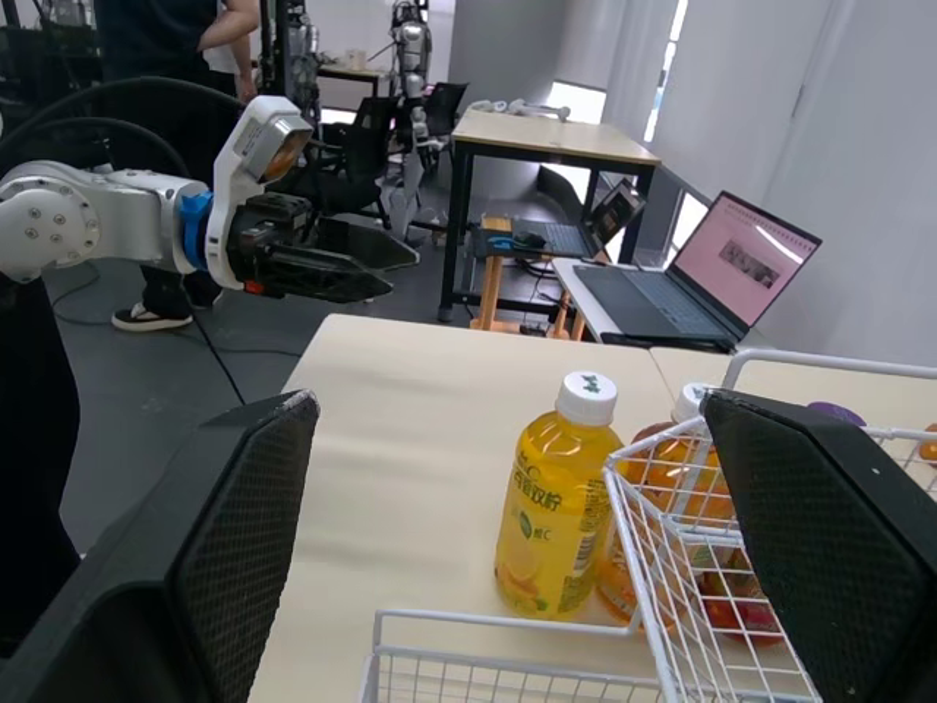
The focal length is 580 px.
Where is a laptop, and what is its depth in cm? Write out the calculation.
Position in the image: (743, 255)
Edge pixels: (618, 325), (805, 231)
Size in pixels = √((805 − 618)² + (325 − 231)²) = 209 px
Physical size ≈ 36.2 cm
Distance = focal length × physical size / size in pixels = 580 × 36.2 / 209 = 100.5 cm
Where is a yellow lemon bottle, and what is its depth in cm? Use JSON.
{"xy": [554, 519], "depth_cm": 30.7}
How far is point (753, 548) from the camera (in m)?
0.088
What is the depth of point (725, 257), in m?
1.121
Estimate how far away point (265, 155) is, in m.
0.323
